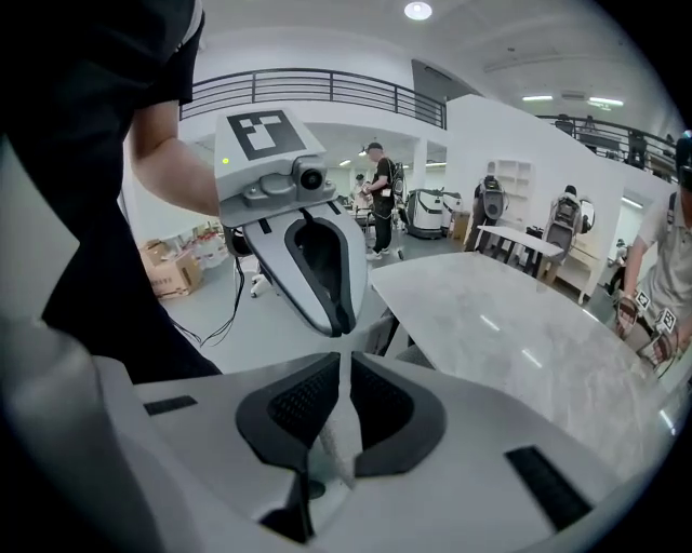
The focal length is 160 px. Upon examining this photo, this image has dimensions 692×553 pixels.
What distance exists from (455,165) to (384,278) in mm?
4780

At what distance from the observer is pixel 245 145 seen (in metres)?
0.088

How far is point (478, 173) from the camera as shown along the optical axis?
2.703 m

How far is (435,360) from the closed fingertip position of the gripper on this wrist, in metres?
0.223

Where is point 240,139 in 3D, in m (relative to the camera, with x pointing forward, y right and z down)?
(0.086, -0.078, -0.098)

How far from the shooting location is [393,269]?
517 millimetres

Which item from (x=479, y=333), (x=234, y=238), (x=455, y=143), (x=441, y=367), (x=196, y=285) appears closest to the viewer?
(x=234, y=238)

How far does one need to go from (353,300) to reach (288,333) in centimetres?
135.6

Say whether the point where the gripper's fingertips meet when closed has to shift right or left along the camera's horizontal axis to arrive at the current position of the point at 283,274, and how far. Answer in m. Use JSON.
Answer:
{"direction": "left", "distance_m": 0.033}

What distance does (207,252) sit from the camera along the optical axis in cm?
220.6

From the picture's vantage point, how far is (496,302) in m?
0.348

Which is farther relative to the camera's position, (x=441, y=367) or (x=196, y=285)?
(x=196, y=285)

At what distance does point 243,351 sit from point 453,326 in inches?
55.57

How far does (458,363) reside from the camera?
22.2 cm

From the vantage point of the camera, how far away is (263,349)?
1.132 metres

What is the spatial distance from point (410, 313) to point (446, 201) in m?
4.067

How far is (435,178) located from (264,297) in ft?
18.575

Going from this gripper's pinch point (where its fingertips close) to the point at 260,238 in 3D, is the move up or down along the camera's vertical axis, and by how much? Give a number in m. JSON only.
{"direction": "up", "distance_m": 0.078}

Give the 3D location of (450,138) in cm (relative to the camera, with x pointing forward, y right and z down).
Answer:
(311.0, 273.9, -356.8)

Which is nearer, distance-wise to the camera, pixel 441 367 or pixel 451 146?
pixel 441 367

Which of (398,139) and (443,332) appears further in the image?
(398,139)

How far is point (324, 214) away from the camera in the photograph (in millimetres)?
136

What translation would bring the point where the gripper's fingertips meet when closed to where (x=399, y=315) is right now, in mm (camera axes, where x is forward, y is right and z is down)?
(230, 122, 38)

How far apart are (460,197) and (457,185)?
0.397 meters

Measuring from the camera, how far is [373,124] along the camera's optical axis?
275.7 cm

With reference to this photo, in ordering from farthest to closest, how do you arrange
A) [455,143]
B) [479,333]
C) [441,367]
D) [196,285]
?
[455,143]
[196,285]
[479,333]
[441,367]

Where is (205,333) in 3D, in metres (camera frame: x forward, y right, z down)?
(1.218, -1.338, 0.568)
